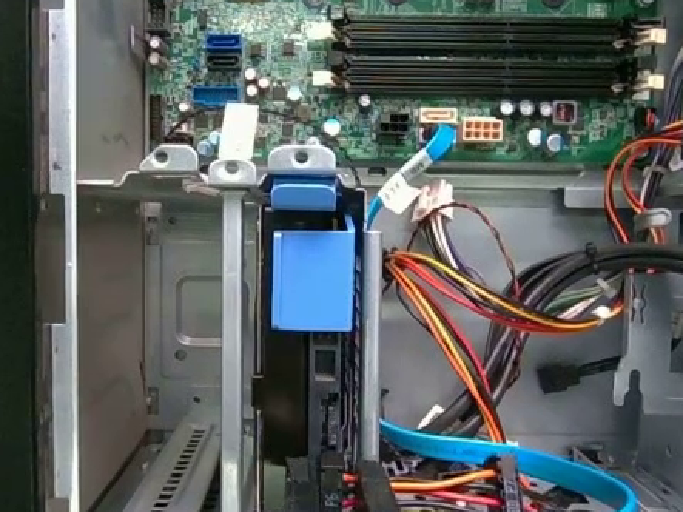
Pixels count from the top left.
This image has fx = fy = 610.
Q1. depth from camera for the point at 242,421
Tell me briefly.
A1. It's about 0.165 m away.

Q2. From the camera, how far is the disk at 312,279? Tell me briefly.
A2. Somewhere near 0.159 m.

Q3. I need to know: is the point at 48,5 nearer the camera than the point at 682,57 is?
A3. Yes.

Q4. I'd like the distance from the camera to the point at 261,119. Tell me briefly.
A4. The camera is 0.294 m from the point at 261,119.

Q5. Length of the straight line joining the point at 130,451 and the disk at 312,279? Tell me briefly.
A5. 0.160 m

